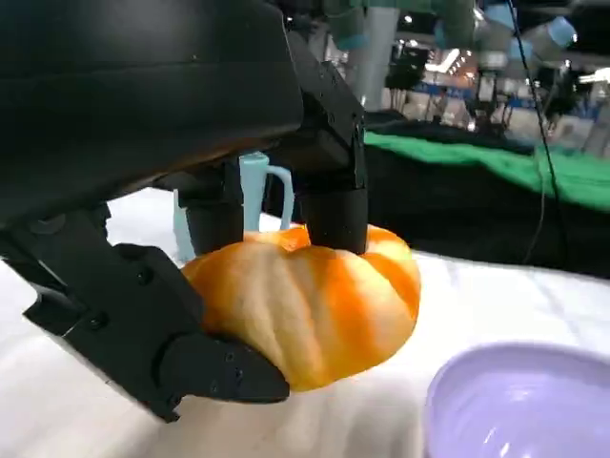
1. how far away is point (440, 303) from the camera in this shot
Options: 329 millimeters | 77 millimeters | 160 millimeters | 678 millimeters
329 millimeters
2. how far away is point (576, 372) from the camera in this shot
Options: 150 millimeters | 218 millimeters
218 millimeters
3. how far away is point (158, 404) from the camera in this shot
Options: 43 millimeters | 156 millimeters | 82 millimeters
82 millimeters
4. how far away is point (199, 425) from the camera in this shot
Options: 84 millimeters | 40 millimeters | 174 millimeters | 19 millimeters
174 millimeters
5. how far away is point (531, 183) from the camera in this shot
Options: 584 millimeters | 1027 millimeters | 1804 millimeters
584 millimeters
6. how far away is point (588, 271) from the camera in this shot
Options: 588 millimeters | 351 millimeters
588 millimeters
